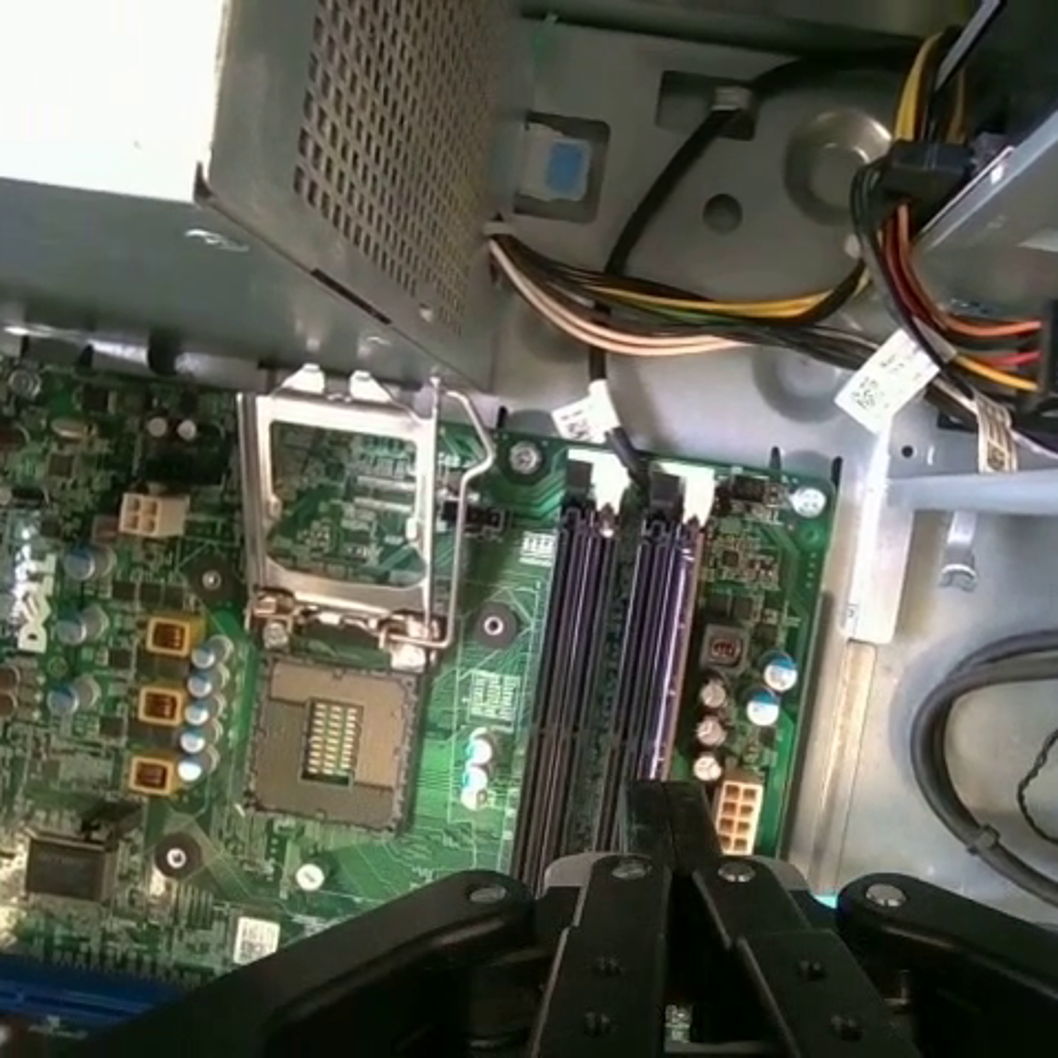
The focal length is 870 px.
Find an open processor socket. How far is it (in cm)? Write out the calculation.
Position in the image: (338, 737)
Endpoints: (258, 732), (410, 756)
Size in the image = √((410 − 258)² + (756 − 732)²) = 154 px
Actual size ≈ 4.0 cm
Depth = focal length × actual size ÷ size in the image = 870 × 4.0 ÷ 154 = 22.6 cm
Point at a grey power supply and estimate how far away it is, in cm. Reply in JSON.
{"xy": [371, 157], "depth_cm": 12.0}
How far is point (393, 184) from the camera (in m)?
0.131
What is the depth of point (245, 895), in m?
0.228
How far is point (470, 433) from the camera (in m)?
0.221
